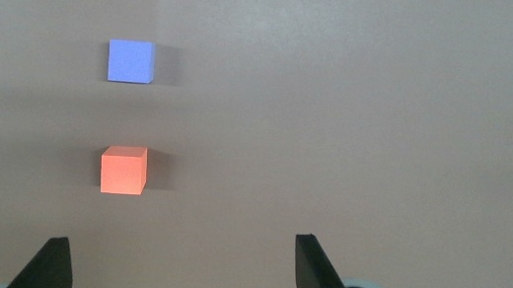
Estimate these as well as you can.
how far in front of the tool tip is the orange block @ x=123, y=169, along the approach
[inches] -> Estimated 16.3 in.
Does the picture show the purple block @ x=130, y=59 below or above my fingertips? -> The purple block @ x=130, y=59 appears above the fingertips in the picture.
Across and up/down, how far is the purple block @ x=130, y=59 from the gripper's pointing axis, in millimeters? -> The gripper should go 99 mm left and 77 mm up.
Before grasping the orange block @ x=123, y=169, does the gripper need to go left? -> yes
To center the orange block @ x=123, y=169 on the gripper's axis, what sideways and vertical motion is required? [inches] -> The alignment correction needed for the orange block @ x=123, y=169 in the gripper frame is 4.5 in left and 3.5 in down.
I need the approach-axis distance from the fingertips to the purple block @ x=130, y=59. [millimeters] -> 406 mm or so.
